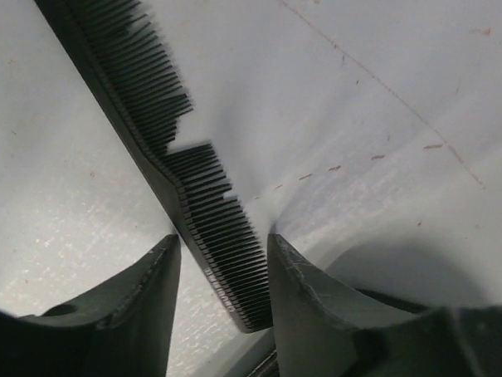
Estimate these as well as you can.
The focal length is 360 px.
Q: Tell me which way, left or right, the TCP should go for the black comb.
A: left
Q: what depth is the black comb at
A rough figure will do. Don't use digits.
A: four inches
